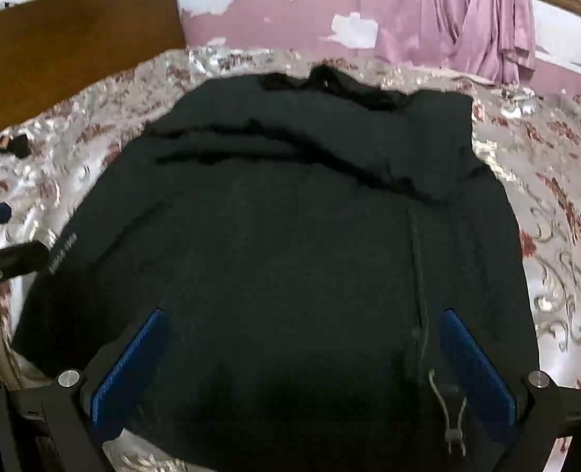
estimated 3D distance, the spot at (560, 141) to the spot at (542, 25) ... 62.2 cm
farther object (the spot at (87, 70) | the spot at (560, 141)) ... the spot at (87, 70)
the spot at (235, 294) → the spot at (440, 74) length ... 120.8 cm
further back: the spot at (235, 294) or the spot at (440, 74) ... the spot at (440, 74)
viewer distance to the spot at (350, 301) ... 20.3 cm
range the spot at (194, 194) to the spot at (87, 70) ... 116.9 cm
